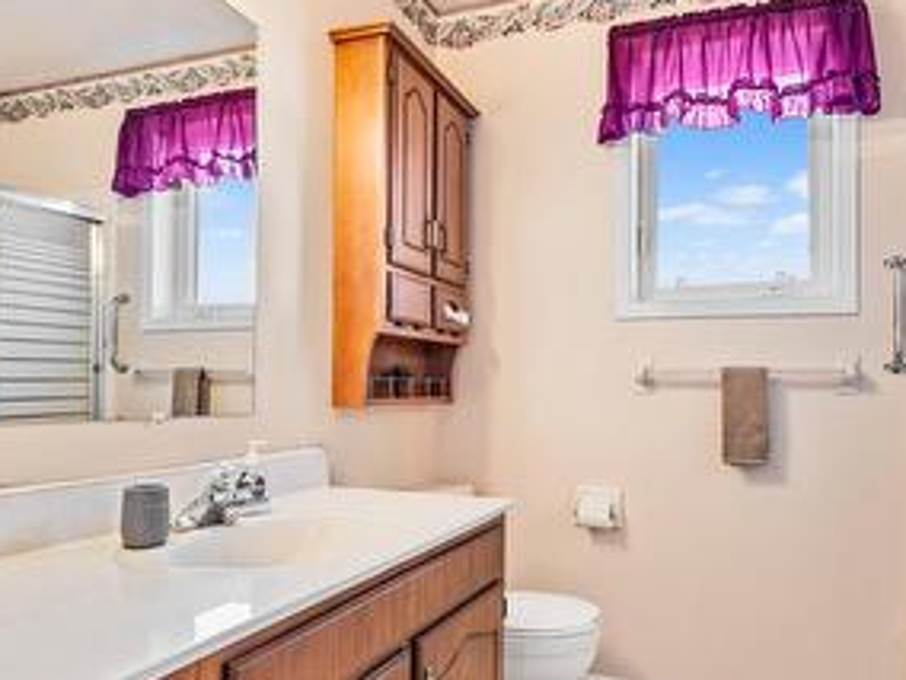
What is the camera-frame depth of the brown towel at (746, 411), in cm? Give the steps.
Edge pixels: (746, 366), (746, 468)
Actual size parallel to the image plane ≈ 32.3 cm
Size in the image = 468 - 366 = 102 px
Focal length ≈ 710 px
Distance = focal length · actual size / size in the image = 710 · 32.3 / 102 = 224.8 cm
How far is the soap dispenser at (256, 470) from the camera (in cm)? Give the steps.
Edge pixels: (253, 439), (258, 509)
Actual size parallel to the image plane ≈ 15.0 cm
Size in the image = √((258 - 253)² + (509 - 439)²) = 70 px
Distance = focal length · actual size / size in the image = 710 · 15.0 / 70 = 152.1 cm
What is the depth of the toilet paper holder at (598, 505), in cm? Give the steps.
Edge pixels: (574, 508), (623, 508)
Actual size parallel to the image plane ≈ 16.9 cm
Size in the image = 623 - 574 = 49 px
Distance = focal length · actual size / size in the image = 710 · 16.9 / 49 = 244.9 cm
